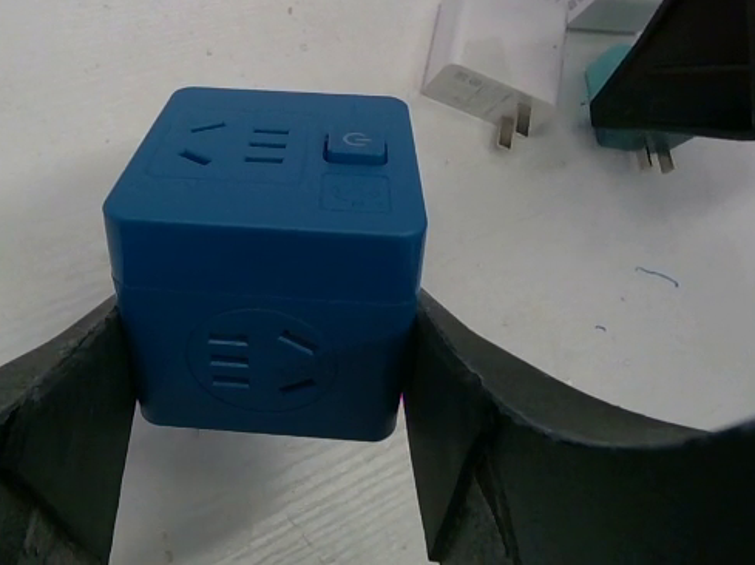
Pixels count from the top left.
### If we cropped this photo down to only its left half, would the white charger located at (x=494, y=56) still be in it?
no

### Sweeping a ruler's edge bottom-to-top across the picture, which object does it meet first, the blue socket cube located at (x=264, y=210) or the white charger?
the blue socket cube

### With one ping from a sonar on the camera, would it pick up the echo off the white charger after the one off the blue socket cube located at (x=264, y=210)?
yes

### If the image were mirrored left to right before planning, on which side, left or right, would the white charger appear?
left

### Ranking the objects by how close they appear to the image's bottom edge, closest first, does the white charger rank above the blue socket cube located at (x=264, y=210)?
no

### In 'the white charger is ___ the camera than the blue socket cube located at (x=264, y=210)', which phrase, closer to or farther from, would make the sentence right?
farther from

